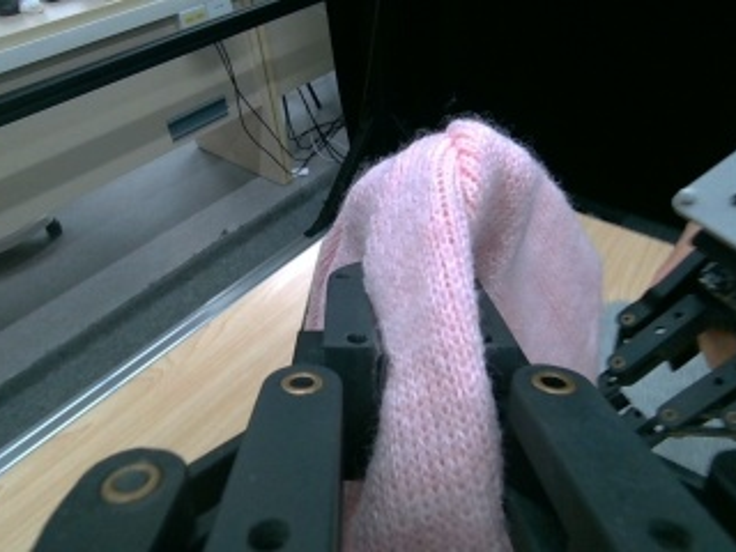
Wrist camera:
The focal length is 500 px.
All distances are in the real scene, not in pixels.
The estimated distance from point x=484, y=389 to point x=336, y=42 is 157 cm.
The estimated distance from point x=318, y=54 to point x=238, y=141 is 44 cm.
The estimated distance from point x=203, y=274 to point x=366, y=81 is 76 cm.
The depth of point x=484, y=389 is 8 cm.
Point x=203, y=274 is at a depth of 150 cm.
The photo places point x=238, y=141 at a depth of 186 cm.
The range from the camera to point x=336, y=42 is 147 cm.
